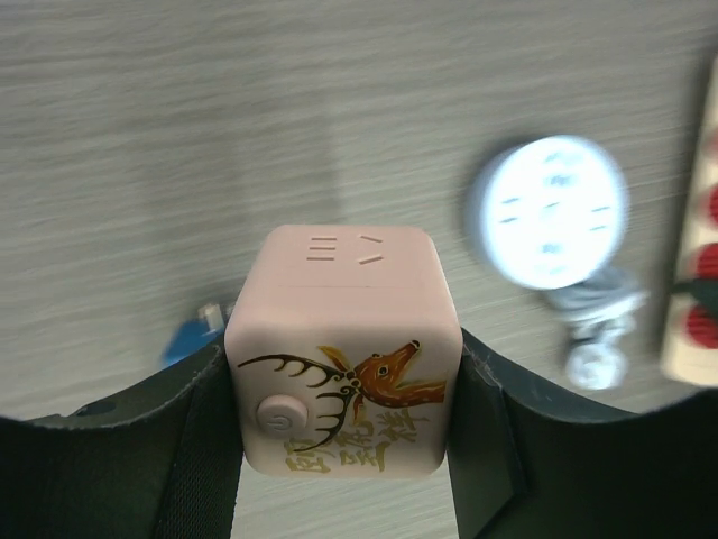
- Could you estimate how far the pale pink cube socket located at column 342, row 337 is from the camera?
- 4.0 in
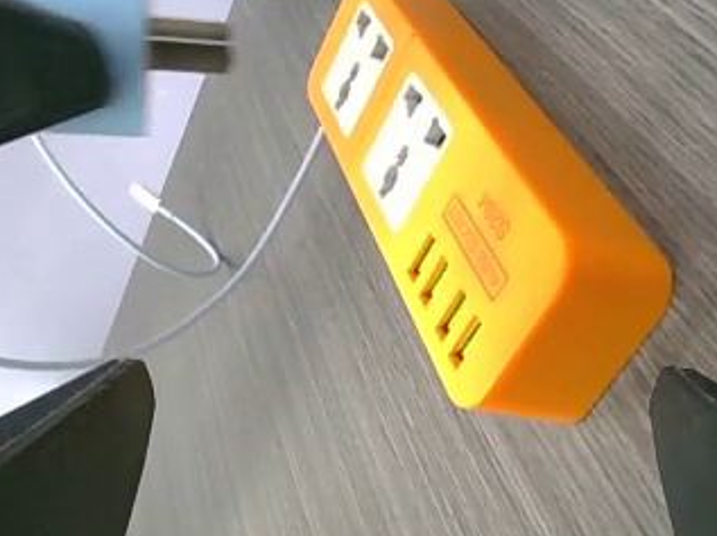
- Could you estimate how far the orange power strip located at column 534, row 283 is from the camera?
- 7.2 in
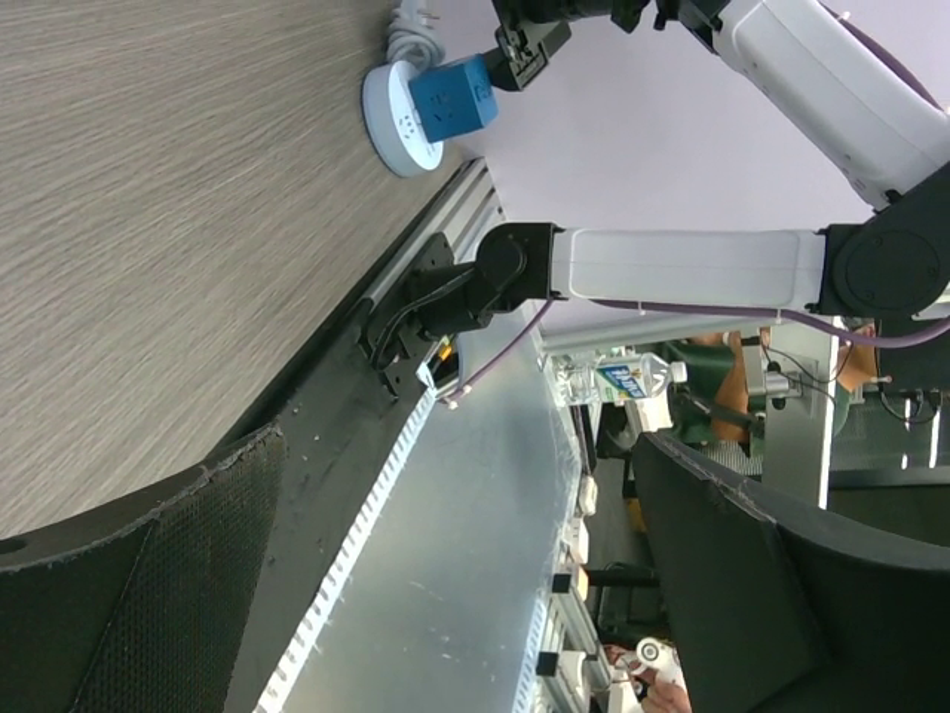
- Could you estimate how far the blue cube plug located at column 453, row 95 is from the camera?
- 21.2 in
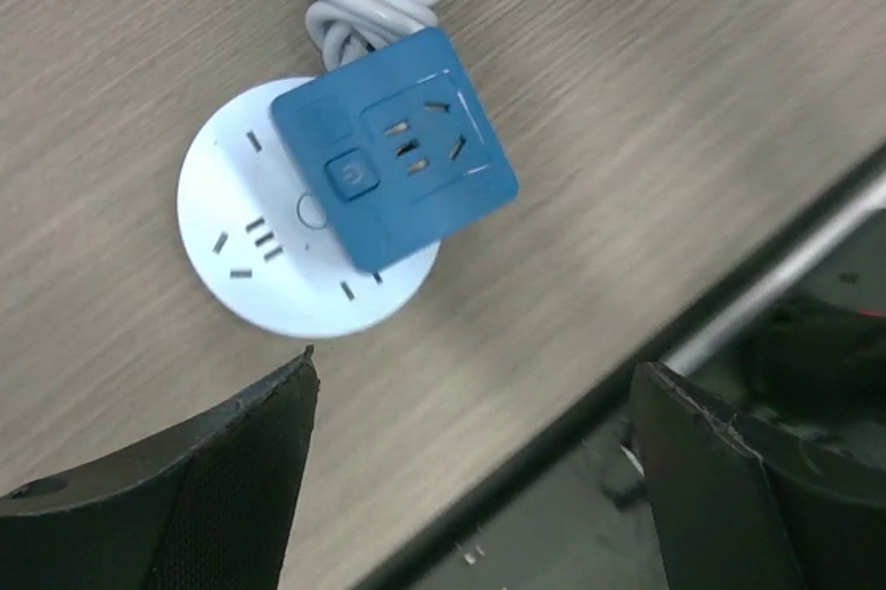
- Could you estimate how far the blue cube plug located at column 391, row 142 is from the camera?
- 7.4 in
